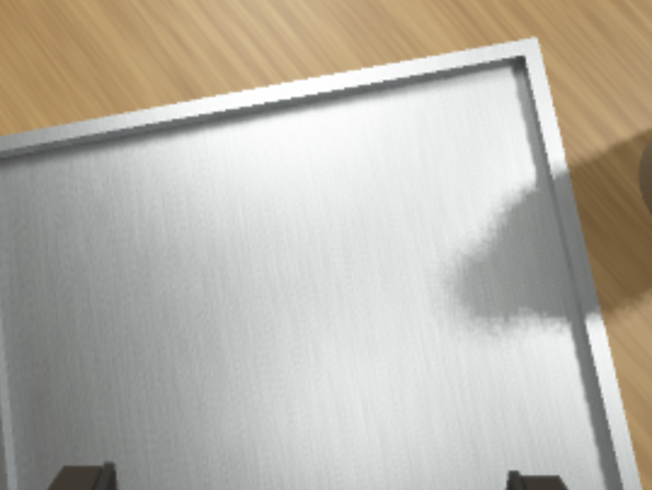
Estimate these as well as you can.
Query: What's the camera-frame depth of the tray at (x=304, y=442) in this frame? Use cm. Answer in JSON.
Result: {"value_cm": 27.6}
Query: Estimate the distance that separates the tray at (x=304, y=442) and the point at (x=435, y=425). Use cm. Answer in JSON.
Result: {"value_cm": 4.6}
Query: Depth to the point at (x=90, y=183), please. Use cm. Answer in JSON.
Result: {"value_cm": 29.8}
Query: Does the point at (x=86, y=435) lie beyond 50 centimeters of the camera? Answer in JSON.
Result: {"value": false}
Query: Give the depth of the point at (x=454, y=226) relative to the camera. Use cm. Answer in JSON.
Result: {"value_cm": 28.7}
